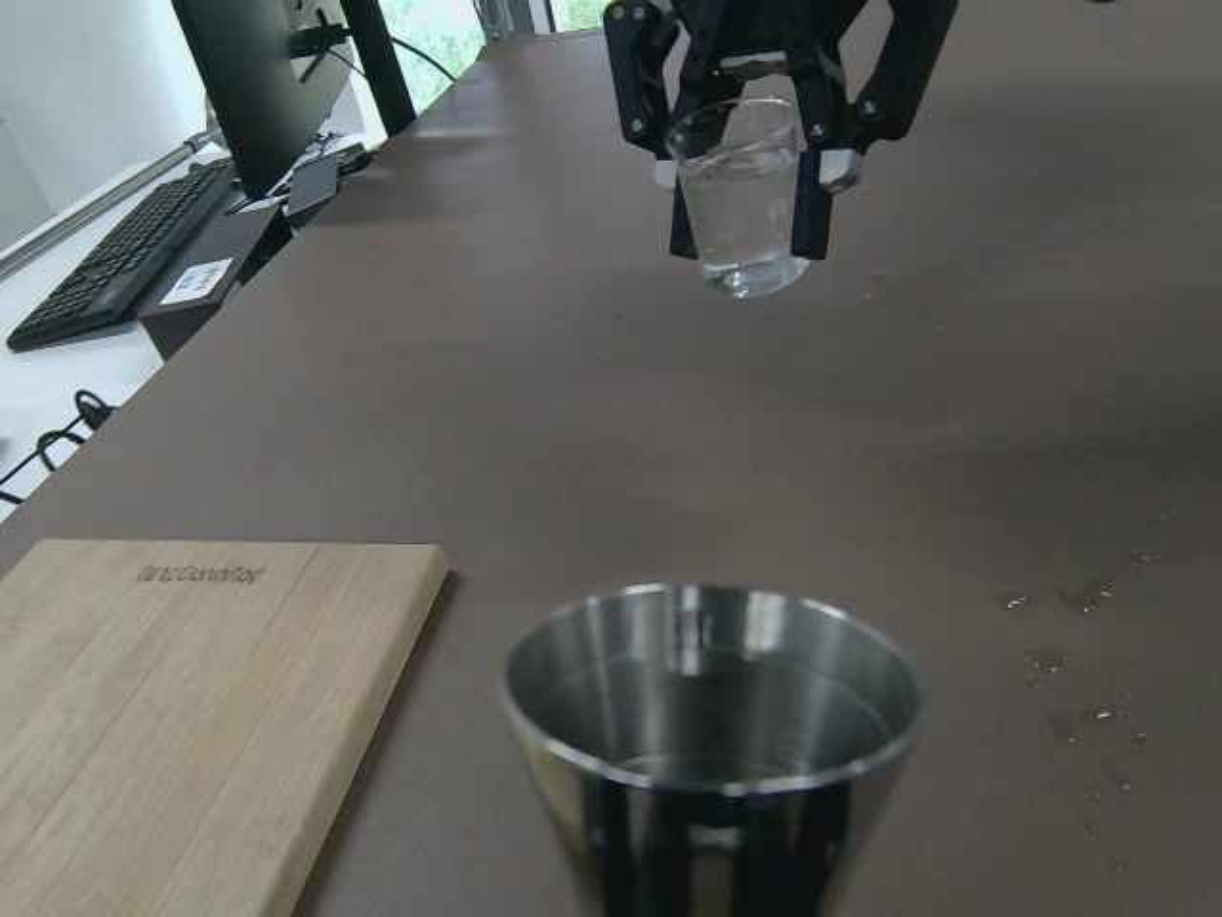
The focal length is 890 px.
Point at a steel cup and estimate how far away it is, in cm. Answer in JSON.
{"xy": [715, 734], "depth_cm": 11.9}
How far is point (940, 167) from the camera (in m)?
0.67
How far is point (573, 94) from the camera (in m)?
1.00
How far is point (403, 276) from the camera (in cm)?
70.4
